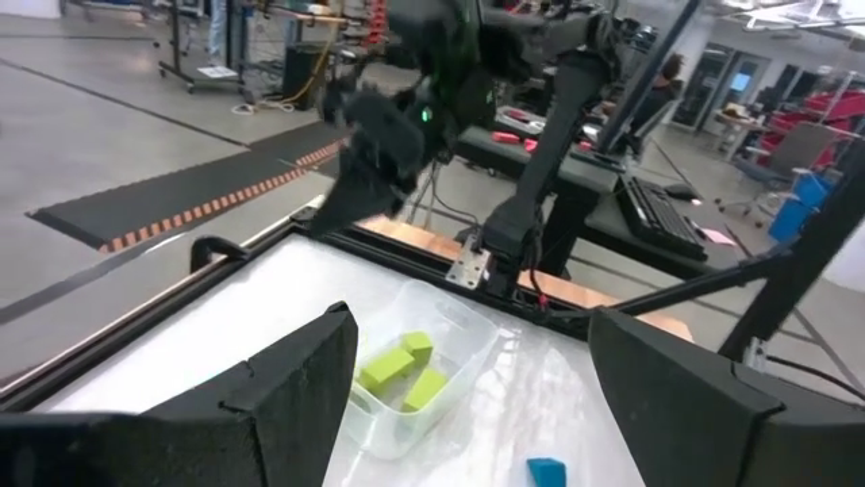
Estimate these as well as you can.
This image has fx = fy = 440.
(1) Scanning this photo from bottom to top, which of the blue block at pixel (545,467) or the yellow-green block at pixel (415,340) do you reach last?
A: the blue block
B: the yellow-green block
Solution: B
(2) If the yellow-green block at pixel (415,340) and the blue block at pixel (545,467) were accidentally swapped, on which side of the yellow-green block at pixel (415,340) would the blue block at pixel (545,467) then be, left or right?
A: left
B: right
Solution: A
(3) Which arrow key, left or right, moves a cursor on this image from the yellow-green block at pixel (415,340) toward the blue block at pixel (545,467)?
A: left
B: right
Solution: B
